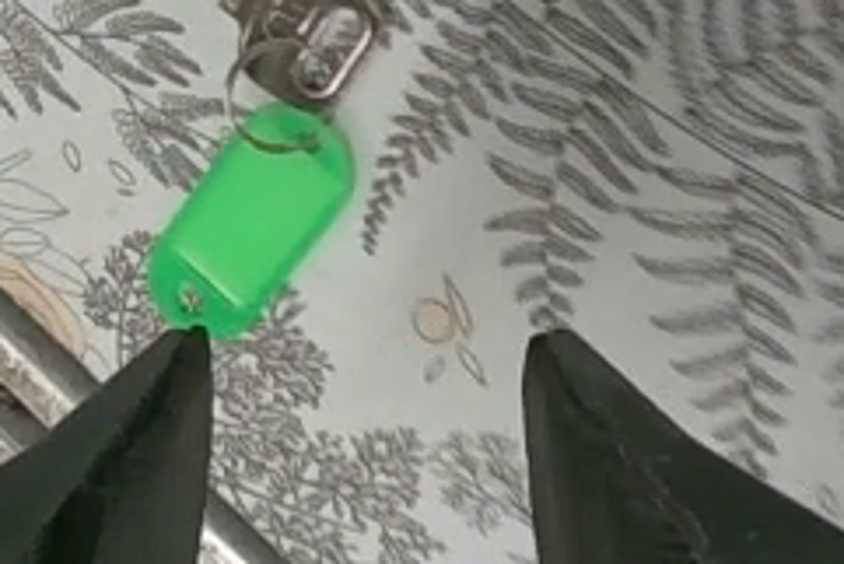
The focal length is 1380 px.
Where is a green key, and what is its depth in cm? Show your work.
Pixel: (274, 187)
Edges: (196, 182), (303, 261)
Span in pixels = √((303 − 196)² + (261 − 182)²) = 133 px
Physical span ≈ 2.3 cm
Depth = focal length × physical span ÷ span in pixels = 1380 × 2.3 ÷ 133 = 23.9 cm
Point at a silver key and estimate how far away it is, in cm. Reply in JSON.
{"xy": [306, 12], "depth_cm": 22.3}
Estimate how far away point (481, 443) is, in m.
0.23
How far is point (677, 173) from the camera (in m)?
0.21
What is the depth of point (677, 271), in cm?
21.1
